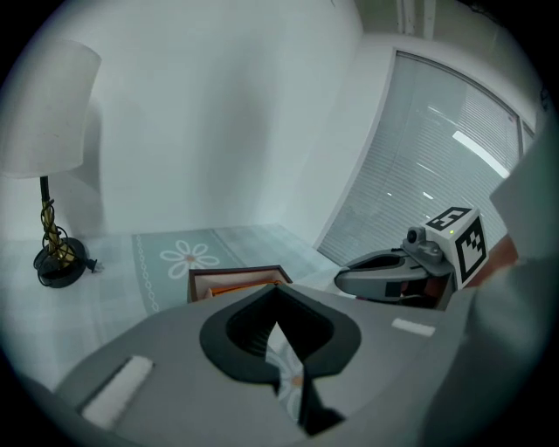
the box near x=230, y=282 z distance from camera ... 24.2 centimetres
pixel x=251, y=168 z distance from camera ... 50.6 centimetres
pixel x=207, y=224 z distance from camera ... 47.0 centimetres
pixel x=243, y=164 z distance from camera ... 46.2 centimetres
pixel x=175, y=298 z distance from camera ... 20.7 centimetres
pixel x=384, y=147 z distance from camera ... 54.7 centimetres
